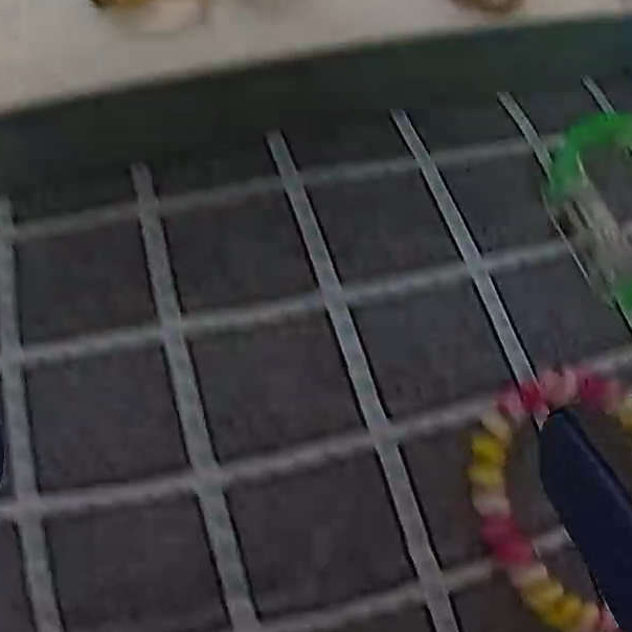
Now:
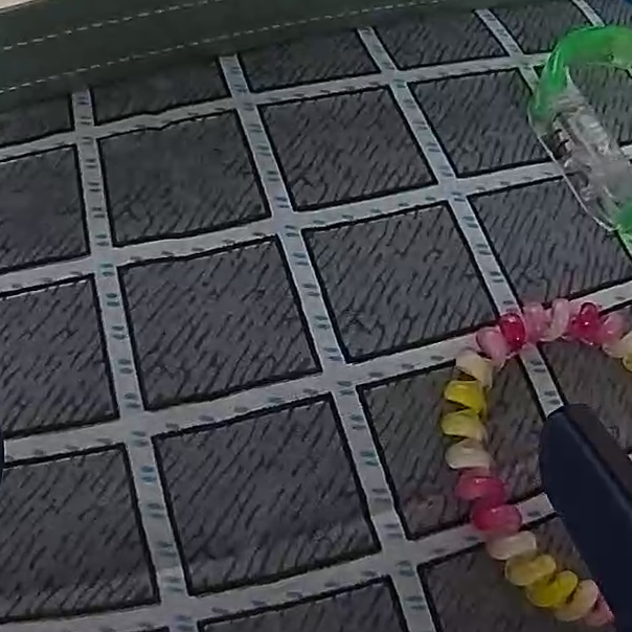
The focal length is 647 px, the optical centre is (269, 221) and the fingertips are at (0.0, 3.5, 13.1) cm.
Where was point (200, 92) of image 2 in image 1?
[250, 170]
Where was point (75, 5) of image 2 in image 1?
[145, 92]
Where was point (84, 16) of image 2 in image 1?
[146, 96]
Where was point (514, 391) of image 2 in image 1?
[529, 445]
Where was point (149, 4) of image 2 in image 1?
[205, 87]
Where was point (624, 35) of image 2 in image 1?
[629, 120]
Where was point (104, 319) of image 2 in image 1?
[174, 382]
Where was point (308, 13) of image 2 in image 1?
[346, 96]
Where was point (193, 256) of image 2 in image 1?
[252, 325]
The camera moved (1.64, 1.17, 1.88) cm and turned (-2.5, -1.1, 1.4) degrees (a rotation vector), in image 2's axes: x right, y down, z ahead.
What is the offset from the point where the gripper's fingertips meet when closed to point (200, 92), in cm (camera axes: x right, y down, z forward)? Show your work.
Match in image 1: (250, 170)
Lens distortion: small
Without the rotation = (250, 170) rotated by (2.5, 1.1, -1.4) degrees = (261, 142)
Parallax in x = 261 - 200 = 61 px
Pixels from centre = 261 - 269 = -8 px
Depth = (focal length * move right - pixels from centre * move ahead) / parallax = (647 * 1.64 - (-8) * 1.88) / 61 = (1061.08 - (-15.04)) / 61 = 1076.12 / 61 = 17.6 cm
Right of the camera = (x - centre x) * depth / focal length = (200 - 269) * 17.6 / 647 = -1.9 cm
Down from the camera = (y - centre y) * depth / focal length = (92 - 221) * 17.6 / 647 = -3.5 cm
Offset = (right, down, depth) - fingertips = (-1.9, -3.5, 17.6) - (0.0, 3.5, 13.1) = (-1.9, -7.0, 4.5) cm
Would closing now pinch that exact spot? no
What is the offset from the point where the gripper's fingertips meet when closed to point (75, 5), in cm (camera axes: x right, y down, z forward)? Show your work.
Match in image 1: (145, 92)
Lens distortion: too large to triangulate
Depth by eye: about 14.5 cm
Right of the camera: about -4.7 cm
Down from the camera: about -5.2 cm
Offset = (right, down, depth) - fingertips = (-4.7, -5.2, 14.5) - (0.0, 3.5, 13.1) = (-4.7, -8.7, 1.4) cm
Would closing now pinch that exact spot? no
